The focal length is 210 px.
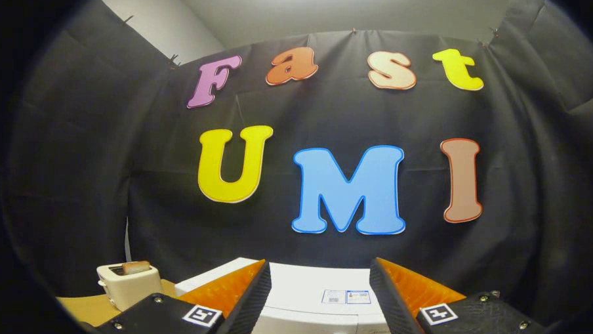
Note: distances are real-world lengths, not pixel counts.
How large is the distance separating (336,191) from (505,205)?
22.11 inches

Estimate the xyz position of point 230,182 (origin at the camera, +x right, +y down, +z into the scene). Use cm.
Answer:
(-22.8, 5.9, 71.5)

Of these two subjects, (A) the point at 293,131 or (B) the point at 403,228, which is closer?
(B) the point at 403,228

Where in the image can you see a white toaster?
(128, 284)

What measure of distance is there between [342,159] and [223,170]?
0.41 meters

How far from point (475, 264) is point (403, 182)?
401 millimetres

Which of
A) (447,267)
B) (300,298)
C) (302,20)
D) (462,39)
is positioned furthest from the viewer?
(302,20)

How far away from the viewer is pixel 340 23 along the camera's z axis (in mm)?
1638

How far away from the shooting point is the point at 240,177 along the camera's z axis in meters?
0.71

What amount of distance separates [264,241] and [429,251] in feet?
1.66

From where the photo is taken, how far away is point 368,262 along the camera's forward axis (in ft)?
1.72

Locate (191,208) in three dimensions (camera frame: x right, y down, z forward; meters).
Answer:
(-0.403, 0.171, 0.733)

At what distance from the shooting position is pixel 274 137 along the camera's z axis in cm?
71.7

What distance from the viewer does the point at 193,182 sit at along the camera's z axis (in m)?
0.75

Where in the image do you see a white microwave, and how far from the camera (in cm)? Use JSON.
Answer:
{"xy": [317, 326], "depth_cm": 22.7}

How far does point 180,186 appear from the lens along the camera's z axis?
76.5cm

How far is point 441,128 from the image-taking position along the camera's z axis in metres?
0.55

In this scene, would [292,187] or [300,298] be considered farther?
[292,187]

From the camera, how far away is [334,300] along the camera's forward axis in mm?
296
